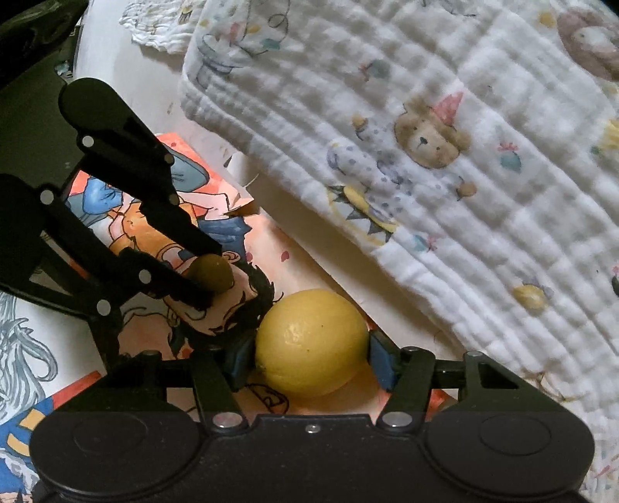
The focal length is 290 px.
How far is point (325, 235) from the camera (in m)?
0.162
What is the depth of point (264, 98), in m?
0.116
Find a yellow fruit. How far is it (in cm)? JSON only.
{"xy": [312, 337], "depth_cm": 12.0}
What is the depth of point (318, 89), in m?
0.109
